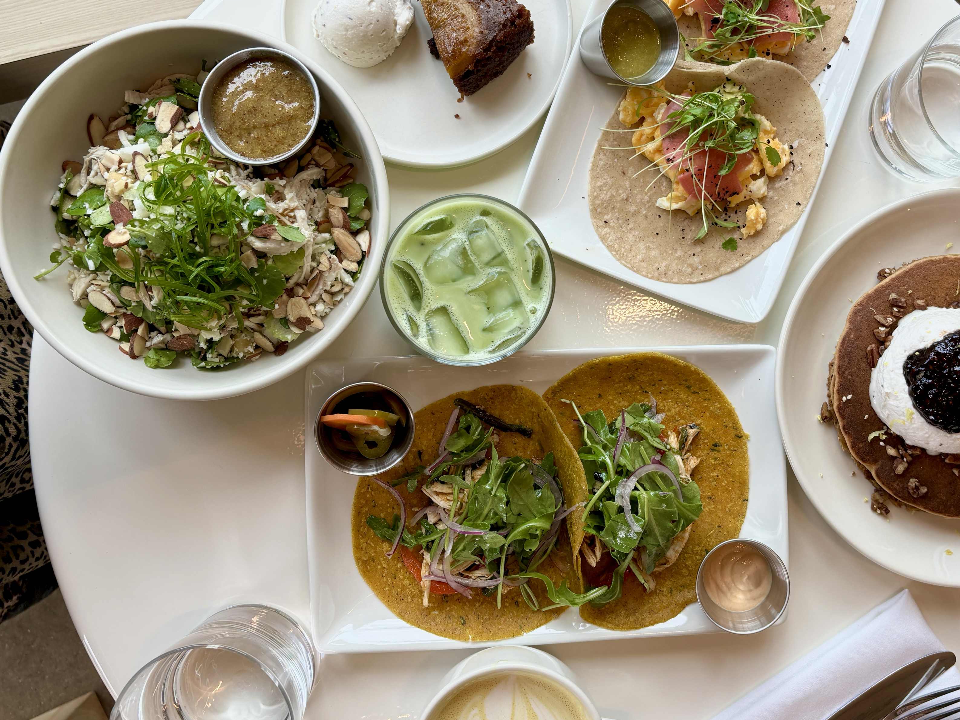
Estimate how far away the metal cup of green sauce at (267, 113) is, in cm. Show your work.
Endpoints: (198, 105), (320, 105)
True size ~ 7.4 cm
Apparent size = 320 - 198 = 122 px
Focal length ~ 870 px
Depth = focal length * true size / apparent size = 870 * 7.4 / 122 = 52.8 cm
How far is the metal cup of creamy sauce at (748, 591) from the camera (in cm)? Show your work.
Endpoints: (742, 539), (742, 633)
True size ~ 6.4 cm
Apparent size = 633 - 539 = 94 px
Depth = focal length * true size / apparent size = 870 * 6.4 / 94 = 59.2 cm
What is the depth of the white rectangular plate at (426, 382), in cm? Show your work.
Endpoints: (304, 508), (786, 487)
True size ~ 32.2 cm
Apparent size = sqrt((786 - 304)**2 + (508 - 487)**2) = 482 px
Depth = focal length * true size / apparent size = 870 * 32.2 / 482 = 58.1 cm
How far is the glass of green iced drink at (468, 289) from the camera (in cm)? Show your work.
Endpoints: (380, 279), (554, 279)
True size ~ 11.6 cm
Apparent size = 554 - 380 = 174 px
Depth = focal length * true size / apparent size = 870 * 11.6 / 174 = 58.0 cm
